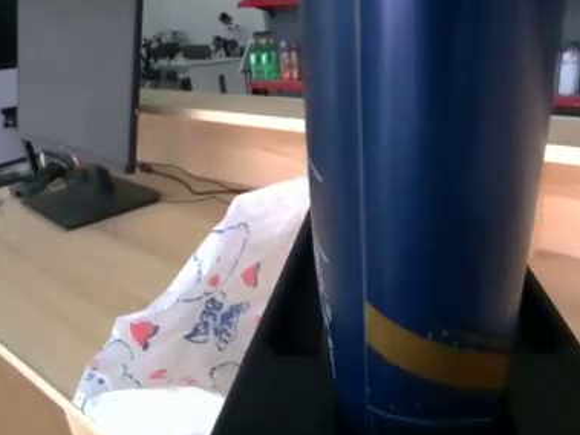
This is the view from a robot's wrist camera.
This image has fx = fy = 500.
What's the camera depth reading for point (170, 199)?
approximately 97.6 cm
Which is closest to the camera between point (227, 187) and point (566, 195)?
point (566, 195)
Is point (45, 307) or is point (120, 187) the farther one from the camera?
point (120, 187)
How much distance separates the camera from point (205, 213)?
approximately 89.0 cm
Checking: how far is point (61, 26) from my camera right now?
approximately 97.2 cm
How far does point (566, 195) sit from point (170, 199)?
approximately 68.6 cm
